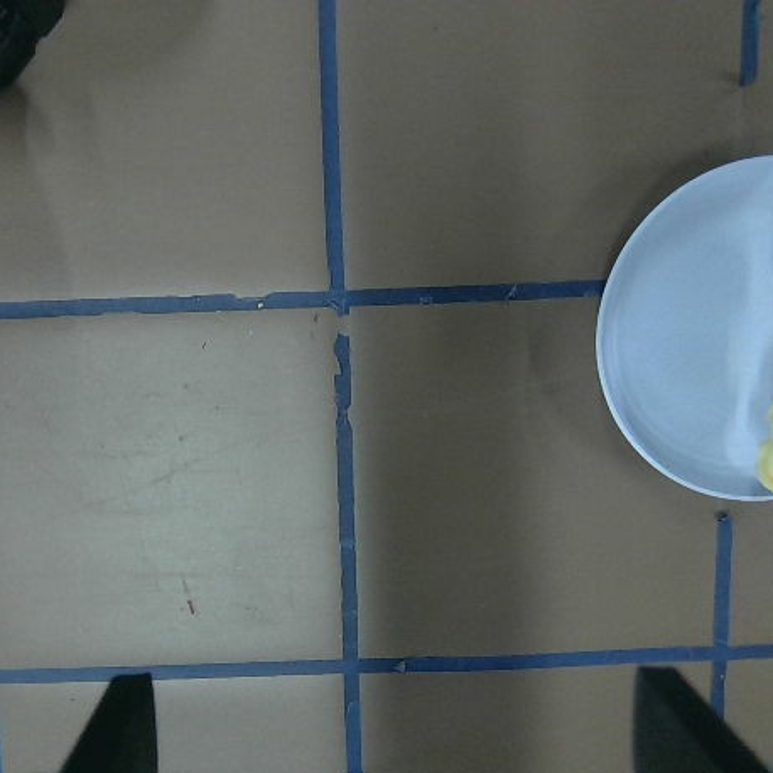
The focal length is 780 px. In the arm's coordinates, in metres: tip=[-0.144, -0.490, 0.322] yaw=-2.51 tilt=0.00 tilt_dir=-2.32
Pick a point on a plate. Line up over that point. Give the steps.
Plate: at (691, 328)
Going straight down, the gripper lands at: (349, 440)
Offset right in the picture ≈ 0.208 m
Offset up in the picture ≈ 0.066 m
Picture right, in the arm's axes = (cos(yaw), sin(yaw)) = (cos(-2.51), sin(-2.51)) = (-0.807, -0.590)
Picture up, in the arm's axes = (-sin(yaw), cos(yaw)) = (0.590, -0.807)
Move = offset right × picture right + offset up × picture up = 0.208 × (-0.807, -0.590) + 0.066 × (0.590, -0.807) = (-0.129, -0.176) m
New position = tip + move = (-0.144, -0.490) + (-0.129, -0.176) = (-0.273, -0.666) m
Distance to move = √((-0.129)² + (-0.176)²) = 0.218 m
Lined up already (within 0.02 m)? 0.218 ≥ 0.02, so no
